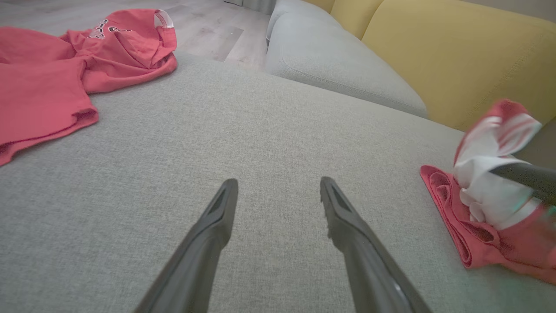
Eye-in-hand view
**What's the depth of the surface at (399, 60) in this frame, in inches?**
40.2

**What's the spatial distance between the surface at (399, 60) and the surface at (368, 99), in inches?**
21.2

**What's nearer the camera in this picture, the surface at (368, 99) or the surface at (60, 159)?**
surface at (60, 159)

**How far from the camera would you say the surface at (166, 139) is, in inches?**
8.5

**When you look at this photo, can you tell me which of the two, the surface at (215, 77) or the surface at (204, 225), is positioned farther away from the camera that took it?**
surface at (215, 77)

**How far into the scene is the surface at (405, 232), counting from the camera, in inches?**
8.4

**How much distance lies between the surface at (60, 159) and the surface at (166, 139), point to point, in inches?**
3.4

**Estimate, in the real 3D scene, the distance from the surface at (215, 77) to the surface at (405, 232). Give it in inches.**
13.5

